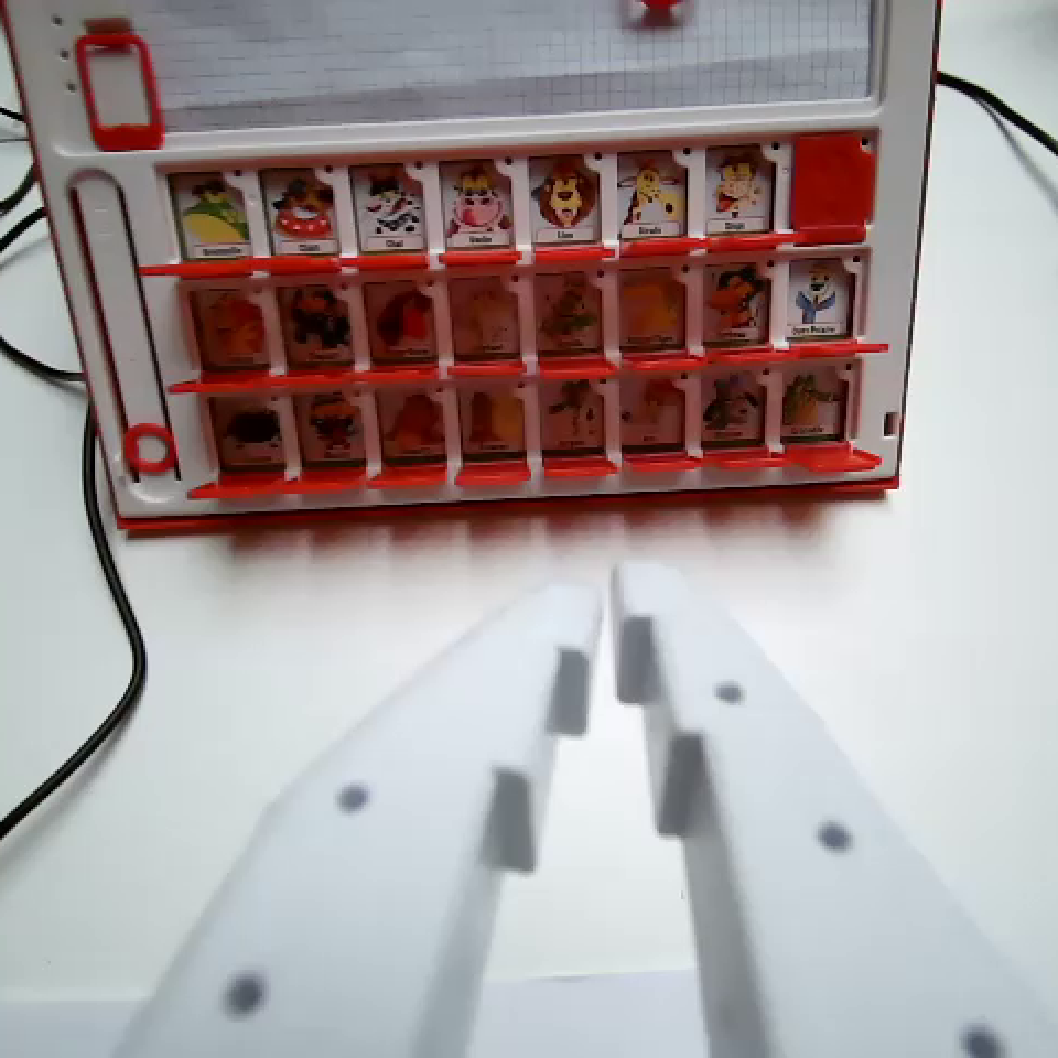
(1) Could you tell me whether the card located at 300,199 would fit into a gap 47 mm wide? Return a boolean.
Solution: True
